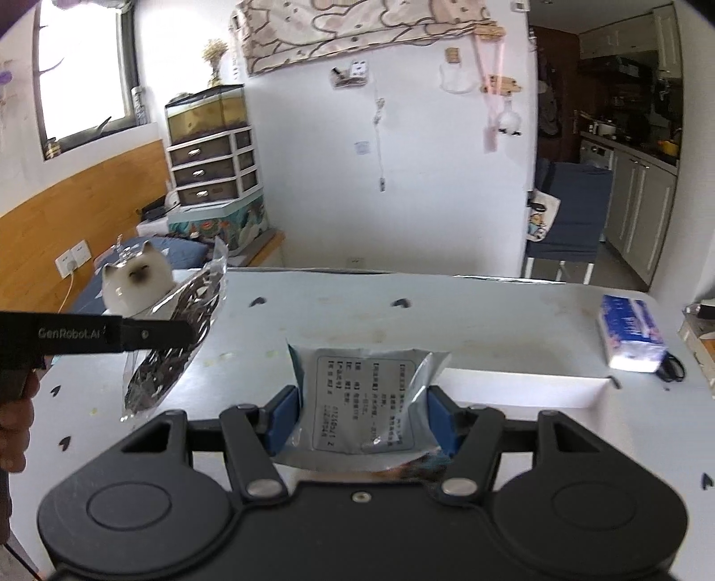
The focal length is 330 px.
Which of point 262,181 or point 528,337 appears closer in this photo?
point 528,337

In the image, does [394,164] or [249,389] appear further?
[394,164]

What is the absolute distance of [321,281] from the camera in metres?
0.63

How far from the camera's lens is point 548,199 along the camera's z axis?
1.20m

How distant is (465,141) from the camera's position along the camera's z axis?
3.680 ft

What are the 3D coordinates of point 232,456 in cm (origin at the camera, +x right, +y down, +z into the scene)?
(-3.0, 3.3, 6.6)

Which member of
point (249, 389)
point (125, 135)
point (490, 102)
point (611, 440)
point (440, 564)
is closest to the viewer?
point (440, 564)

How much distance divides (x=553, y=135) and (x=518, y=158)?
89.17 inches

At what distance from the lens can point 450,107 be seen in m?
1.05

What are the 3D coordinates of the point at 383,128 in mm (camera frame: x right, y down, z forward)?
(74, -707, 1160)

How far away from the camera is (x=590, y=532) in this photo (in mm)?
37

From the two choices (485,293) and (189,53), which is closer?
(485,293)

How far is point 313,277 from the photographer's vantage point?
2.126 feet

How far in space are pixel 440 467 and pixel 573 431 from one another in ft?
0.72

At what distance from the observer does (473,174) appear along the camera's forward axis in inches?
46.93

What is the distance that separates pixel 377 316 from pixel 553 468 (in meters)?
0.47

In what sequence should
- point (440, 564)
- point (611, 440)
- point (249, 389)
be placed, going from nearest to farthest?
point (440, 564)
point (611, 440)
point (249, 389)

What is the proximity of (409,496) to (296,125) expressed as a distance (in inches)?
56.55

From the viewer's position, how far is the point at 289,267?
5.369ft

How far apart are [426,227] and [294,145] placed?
0.67m

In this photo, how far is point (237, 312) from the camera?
1.879 ft

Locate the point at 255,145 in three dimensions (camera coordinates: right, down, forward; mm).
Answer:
(-479, -727, 1280)

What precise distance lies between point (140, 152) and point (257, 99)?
63.9cm
